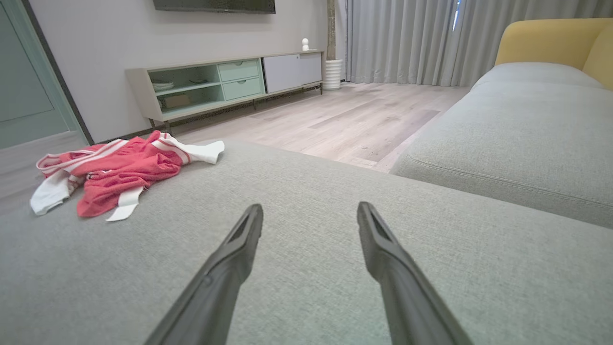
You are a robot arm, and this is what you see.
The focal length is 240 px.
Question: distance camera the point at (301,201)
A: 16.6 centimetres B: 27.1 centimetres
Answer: B: 27.1 centimetres

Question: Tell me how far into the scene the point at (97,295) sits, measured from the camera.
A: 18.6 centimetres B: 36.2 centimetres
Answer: A: 18.6 centimetres

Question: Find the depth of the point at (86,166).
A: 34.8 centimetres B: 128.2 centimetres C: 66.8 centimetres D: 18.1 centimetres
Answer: A: 34.8 centimetres

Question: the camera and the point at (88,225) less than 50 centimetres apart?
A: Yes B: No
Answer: A: Yes

